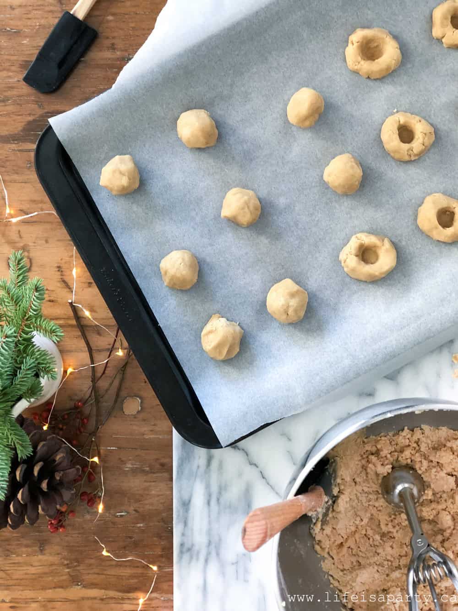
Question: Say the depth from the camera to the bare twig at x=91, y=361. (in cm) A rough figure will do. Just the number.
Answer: 78

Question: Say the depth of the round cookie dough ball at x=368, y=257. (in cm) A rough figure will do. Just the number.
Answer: 74

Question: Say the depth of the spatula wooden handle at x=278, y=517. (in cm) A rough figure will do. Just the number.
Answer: 60

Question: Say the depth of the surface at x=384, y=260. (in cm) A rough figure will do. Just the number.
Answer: 72

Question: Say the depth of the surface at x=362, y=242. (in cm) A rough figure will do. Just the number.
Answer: 72

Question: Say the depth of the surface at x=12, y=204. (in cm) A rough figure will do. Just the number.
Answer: 79

